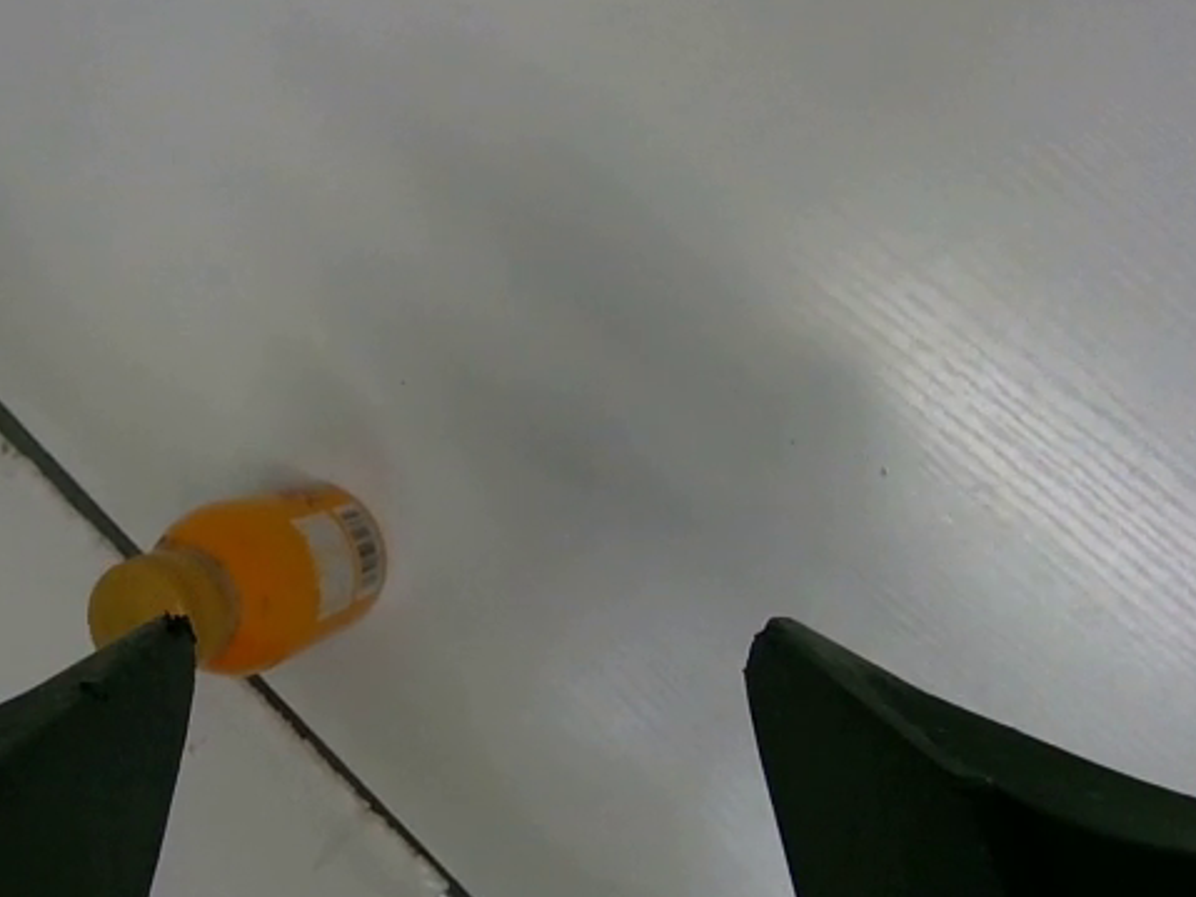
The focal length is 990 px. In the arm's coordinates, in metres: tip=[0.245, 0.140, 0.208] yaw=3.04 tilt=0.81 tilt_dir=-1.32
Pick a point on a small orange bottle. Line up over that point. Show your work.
Small orange bottle: at (278, 570)
Spot straight below the gripper: (685, 492)
Error right in the picture ≈ -0.125 m
Error up in the picture ≈ -0.023 m
Picture right, in the arm's axes = (cos(yaw), sin(yaw)) = (cos(3.04), sin(3.04)) = (-0.995, 0.101)
Picture up, in the arm's axes = (-sin(yaw), cos(yaw)) = (-0.101, -0.995)
Move = error right · picture right + error up · picture up = -0.125 · (-0.995, 0.101) + (-0.023) · (-0.101, -0.995) = (0.127, 0.010) m
New position = tip + move = (0.245, 0.140) + (0.127, 0.010) = (0.372, 0.150) m
Length of the move = √(0.127² + 0.010²) = 0.127 m
Already lined up (within 0.02 m)? 0.127 ≥ 0.02, so no
